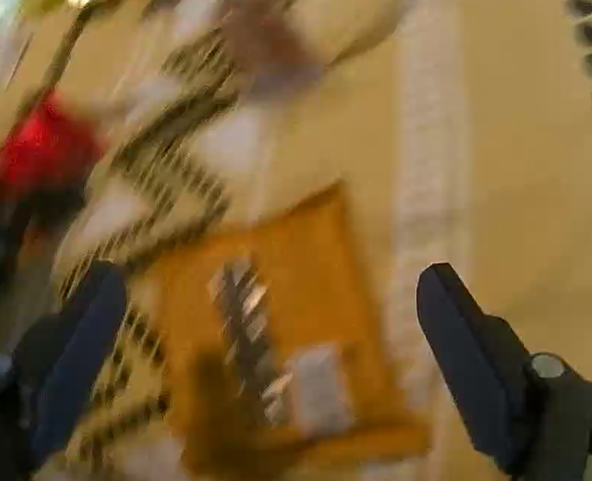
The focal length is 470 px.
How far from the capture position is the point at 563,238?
15.1 centimetres

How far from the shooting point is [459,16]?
0.200 m

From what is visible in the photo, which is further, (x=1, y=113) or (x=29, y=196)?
(x=1, y=113)

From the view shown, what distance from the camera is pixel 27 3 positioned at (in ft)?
0.947

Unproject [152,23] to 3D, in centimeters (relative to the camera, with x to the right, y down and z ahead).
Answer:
(-8.9, -13.3, 25.6)

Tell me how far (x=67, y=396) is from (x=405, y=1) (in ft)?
0.742

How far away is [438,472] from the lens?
0.139 m

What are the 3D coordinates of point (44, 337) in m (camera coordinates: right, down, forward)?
(-0.049, 0.021, 0.082)

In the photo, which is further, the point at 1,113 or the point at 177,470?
the point at 1,113

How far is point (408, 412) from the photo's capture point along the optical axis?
0.482 ft

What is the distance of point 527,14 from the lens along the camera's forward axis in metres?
0.190

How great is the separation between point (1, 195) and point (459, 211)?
22.2 centimetres

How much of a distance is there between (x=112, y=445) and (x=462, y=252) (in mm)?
154

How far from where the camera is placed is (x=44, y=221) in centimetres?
20.3

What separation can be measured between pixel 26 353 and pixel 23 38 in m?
0.319

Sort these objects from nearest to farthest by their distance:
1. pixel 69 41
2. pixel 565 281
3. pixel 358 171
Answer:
1. pixel 565 281
2. pixel 358 171
3. pixel 69 41

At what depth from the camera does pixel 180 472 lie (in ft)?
0.519

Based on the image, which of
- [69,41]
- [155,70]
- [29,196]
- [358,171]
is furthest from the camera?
[69,41]

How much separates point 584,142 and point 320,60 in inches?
4.98

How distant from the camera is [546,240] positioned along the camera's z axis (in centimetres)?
15.3

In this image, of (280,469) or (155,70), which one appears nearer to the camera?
(280,469)

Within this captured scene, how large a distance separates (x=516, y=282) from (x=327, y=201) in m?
0.078

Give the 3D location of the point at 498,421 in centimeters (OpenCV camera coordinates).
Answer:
(3.6, 3.4, 7.3)
